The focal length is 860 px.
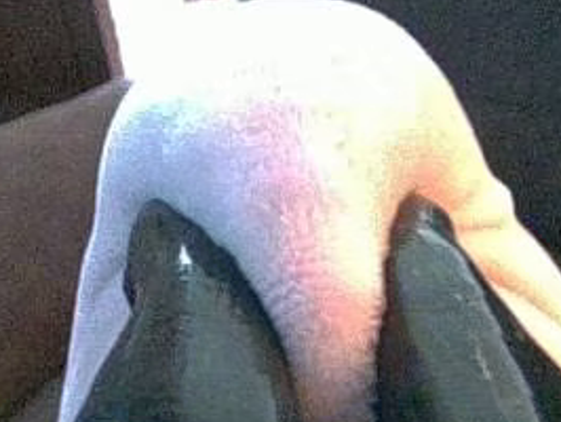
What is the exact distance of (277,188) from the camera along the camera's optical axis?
7.2cm

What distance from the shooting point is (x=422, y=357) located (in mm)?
64

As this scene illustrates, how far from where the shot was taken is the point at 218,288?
0.221 feet

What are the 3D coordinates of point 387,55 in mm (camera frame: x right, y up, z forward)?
(11, 16, 91)

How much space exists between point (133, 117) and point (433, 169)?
32mm

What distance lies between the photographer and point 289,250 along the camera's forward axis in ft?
0.23

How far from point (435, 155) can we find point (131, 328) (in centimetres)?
4.1

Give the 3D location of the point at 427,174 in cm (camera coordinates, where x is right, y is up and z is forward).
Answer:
(1.5, 0.4, 9.1)

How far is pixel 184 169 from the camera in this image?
0.08 metres

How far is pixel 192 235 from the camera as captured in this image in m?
0.07

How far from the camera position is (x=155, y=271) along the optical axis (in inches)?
2.74

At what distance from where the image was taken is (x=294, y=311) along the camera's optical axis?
0.07m

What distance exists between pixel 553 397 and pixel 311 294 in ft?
0.06

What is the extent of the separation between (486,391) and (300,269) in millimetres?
17

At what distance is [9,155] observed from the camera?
0.79 metres

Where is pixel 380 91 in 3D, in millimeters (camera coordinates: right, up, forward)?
(10, 12, 84)
